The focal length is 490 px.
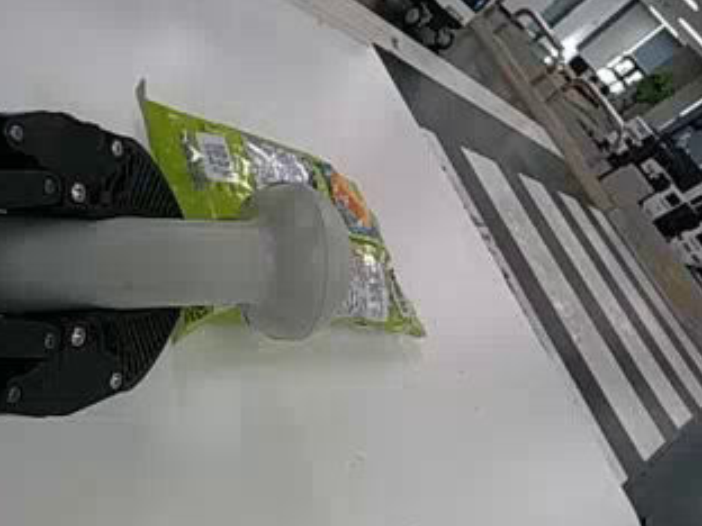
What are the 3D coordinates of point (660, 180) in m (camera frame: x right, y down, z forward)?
(4.990, -1.330, 8.072)

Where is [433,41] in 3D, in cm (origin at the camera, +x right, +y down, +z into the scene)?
(78.3, -213.3, 471.3)

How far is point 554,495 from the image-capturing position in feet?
1.495

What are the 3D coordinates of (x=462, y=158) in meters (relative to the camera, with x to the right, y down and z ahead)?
(0.769, -0.729, 3.434)

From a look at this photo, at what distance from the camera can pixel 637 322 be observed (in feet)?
13.877

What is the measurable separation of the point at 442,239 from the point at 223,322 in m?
0.347

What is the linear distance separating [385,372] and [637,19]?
14497mm

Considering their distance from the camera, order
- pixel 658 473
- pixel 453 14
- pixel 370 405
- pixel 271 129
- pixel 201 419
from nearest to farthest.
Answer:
pixel 201 419, pixel 370 405, pixel 271 129, pixel 658 473, pixel 453 14

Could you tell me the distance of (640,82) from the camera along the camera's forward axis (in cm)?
1228.4

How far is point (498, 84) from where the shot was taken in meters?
6.068

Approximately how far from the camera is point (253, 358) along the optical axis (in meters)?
0.311

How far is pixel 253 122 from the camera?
0.457m

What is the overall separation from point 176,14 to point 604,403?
295.5 cm

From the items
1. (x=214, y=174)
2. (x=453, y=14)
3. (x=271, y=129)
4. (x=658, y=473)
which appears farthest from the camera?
(x=453, y=14)

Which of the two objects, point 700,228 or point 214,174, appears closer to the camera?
point 214,174

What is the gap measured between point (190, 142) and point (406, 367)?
0.245 metres

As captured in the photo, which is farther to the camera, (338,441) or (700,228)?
(700,228)

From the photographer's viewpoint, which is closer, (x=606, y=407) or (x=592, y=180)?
(x=606, y=407)

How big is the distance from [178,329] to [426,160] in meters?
0.510

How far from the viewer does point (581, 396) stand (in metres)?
2.584

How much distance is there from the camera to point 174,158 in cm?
29.4

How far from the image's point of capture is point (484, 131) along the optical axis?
4.263 m

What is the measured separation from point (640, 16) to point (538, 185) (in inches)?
402.89
